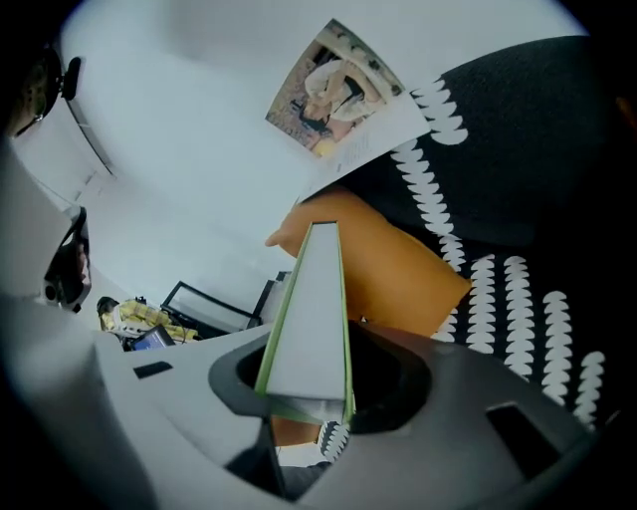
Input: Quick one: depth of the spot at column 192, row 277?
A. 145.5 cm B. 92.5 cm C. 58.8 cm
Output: A. 145.5 cm
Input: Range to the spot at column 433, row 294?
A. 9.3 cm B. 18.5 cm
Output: B. 18.5 cm
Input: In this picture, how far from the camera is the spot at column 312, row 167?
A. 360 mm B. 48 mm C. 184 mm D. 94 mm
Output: A. 360 mm
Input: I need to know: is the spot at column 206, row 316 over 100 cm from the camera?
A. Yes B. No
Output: A. Yes
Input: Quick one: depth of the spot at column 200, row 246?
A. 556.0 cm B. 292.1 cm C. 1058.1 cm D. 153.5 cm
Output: D. 153.5 cm
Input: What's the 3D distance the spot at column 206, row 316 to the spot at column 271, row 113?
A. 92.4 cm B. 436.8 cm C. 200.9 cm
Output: C. 200.9 cm
